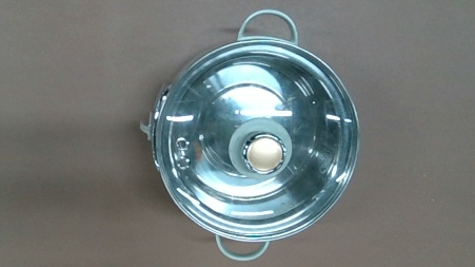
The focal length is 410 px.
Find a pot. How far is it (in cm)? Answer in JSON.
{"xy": [251, 130], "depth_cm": 44.4}
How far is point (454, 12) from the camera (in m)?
0.590
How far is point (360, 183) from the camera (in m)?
0.626
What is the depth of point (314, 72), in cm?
48.3
